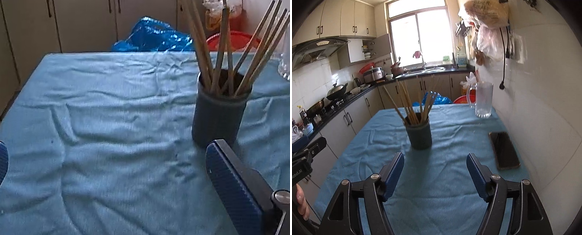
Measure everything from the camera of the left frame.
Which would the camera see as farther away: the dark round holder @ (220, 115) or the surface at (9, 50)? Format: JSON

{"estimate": "surface at (9, 50)"}

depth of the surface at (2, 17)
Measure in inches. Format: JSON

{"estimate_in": 54.0}

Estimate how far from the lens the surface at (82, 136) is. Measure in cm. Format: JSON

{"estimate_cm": 41.5}

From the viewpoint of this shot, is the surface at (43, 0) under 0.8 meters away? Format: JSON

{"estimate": false}

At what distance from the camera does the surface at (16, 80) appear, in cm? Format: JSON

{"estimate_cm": 166.6}

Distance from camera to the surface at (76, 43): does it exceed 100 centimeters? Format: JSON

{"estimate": true}

